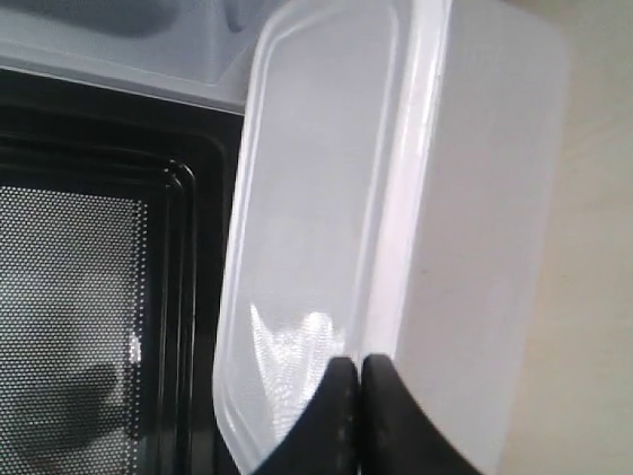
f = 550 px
Counting only the direction the gripper points, the container at (x=384, y=216) is ahead of the jaw tips by 4.0 cm.
The sideways correction needed to align the end effector with the container at (x=384, y=216) is 0.8 cm right.
To line up on the container at (x=384, y=216), the camera view shows the gripper should go up.
